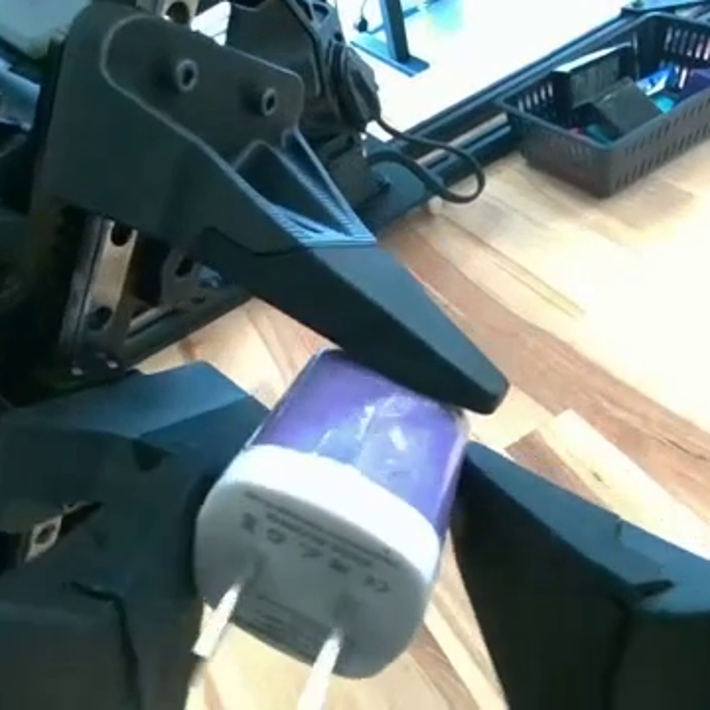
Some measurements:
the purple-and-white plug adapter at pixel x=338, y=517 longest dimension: 4 cm.
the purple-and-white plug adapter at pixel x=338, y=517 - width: 3 cm.
